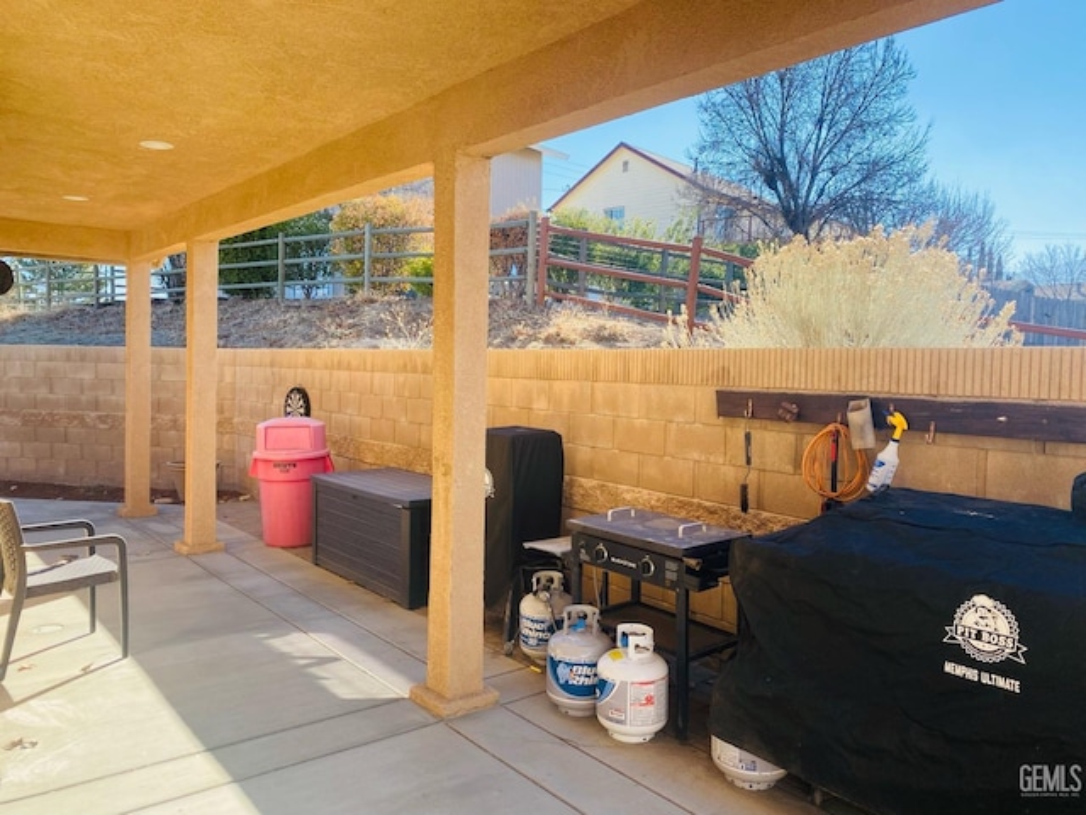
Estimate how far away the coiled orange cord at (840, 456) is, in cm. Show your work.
Edges: (836, 421), (836, 502)
Actual size: about 35.8 cm
Apparent size = 502 - 421 = 81 px
Focal length: about 840 px
Distance from the camera = focal length * actual size / apparent size = 840 * 35.8 / 81 = 371.3 cm
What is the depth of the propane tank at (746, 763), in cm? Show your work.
Edges: (709, 738), (786, 775)
Actual size: about 31.9 cm
Apparent size = sqrt((786 - 709)^2 + (775 - 738)^2) = 85 px
Distance from the camera = focal length * actual size / apparent size = 840 * 31.9 / 85 = 315.2 cm
